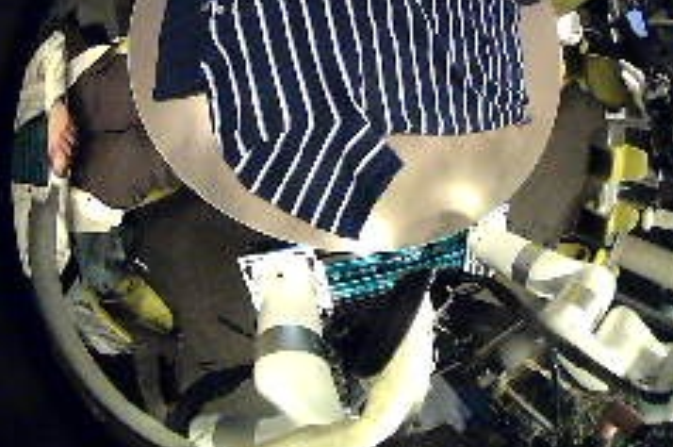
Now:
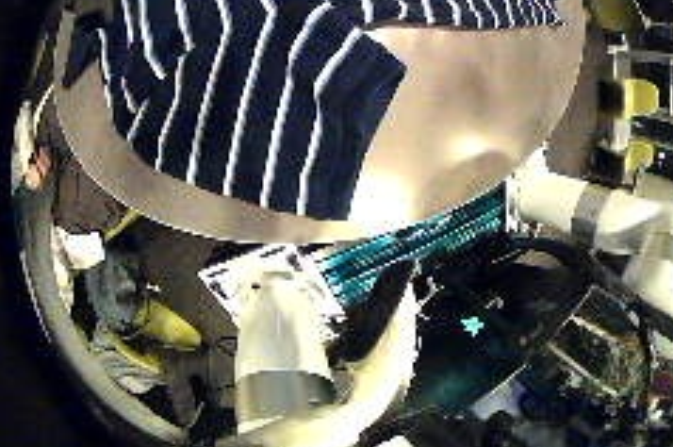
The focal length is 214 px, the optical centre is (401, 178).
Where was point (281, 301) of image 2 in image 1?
[297, 290]
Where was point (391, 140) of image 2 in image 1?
[388, 199]
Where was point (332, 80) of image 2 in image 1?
[365, 167]
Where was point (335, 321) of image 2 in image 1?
[325, 313]
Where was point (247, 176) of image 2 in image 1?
[307, 206]
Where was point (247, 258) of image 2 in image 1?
[279, 254]
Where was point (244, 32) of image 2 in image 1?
[320, 131]
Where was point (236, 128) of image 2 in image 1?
[306, 182]
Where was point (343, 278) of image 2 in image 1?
[338, 281]
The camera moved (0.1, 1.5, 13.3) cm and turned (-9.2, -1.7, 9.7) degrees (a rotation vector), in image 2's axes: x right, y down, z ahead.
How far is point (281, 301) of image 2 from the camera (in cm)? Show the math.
Match in image 1: (297, 290)
Lens distortion: too large to triangulate
Estimated depth ≈ 18.4 cm
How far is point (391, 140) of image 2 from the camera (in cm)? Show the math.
Match in image 1: (388, 199)
Lens distortion: small
Corrected for the turn = (388, 199) rotated by (9.2, 1.7, -9.7) degrees = (395, 166)
Shift in y = 166 − 140 = 26 px
Pixels from centre = 166 − 178 = -12 px
Depth = (focal length × move down − pixels from centre × move ahead) ÷ shift = (214 × 1.5 − (-12) × 13.3) ÷ 26 = (321 − (-159.6)) ÷ 26 = 480.6 ÷ 26 = 18.5 cm
